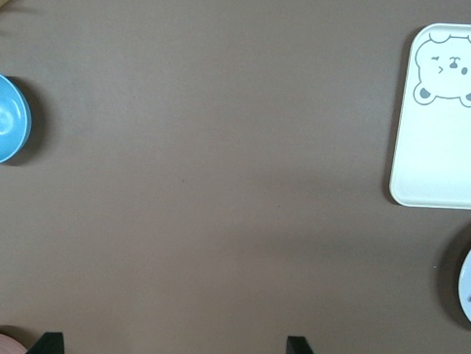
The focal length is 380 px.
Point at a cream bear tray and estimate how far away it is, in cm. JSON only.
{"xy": [451, 159], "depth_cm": 58.3}
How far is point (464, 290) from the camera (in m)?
0.595
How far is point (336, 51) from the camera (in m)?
0.554
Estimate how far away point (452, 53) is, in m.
0.552
